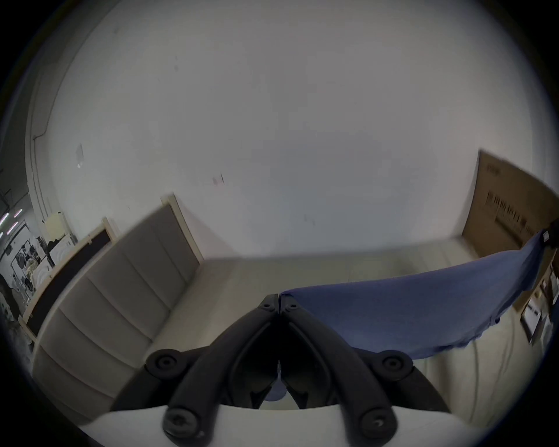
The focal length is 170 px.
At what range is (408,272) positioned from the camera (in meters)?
0.497

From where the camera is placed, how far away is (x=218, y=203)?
670mm

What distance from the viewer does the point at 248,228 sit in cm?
71.5

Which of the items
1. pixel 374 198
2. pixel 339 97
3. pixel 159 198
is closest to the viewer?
pixel 339 97

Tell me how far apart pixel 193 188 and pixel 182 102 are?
37.8 cm

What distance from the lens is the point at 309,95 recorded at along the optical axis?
42.4 centimetres

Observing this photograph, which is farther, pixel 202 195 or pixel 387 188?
pixel 202 195

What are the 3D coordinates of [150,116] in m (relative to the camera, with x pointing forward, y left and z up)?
(0.488, 0.581, 0.486)

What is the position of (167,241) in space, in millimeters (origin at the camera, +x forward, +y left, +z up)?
(599, 477, -72)

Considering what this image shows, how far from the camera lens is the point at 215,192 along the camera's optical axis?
646 mm

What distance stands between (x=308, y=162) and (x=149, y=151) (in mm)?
729

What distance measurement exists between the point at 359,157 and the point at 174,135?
72.9cm

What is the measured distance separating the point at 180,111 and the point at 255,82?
319 mm

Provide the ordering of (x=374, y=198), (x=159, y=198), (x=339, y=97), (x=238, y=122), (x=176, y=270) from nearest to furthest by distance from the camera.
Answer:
(x=339, y=97)
(x=238, y=122)
(x=374, y=198)
(x=176, y=270)
(x=159, y=198)

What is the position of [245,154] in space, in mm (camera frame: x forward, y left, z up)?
(555, 122, 252)

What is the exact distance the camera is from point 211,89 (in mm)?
436

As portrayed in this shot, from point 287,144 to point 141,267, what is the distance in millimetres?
680

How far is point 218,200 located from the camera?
0.664m

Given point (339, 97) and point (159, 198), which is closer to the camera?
point (339, 97)

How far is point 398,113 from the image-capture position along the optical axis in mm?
392

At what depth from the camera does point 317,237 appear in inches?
27.02

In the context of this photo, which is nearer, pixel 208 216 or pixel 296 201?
pixel 296 201

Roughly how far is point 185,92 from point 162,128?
0.616ft
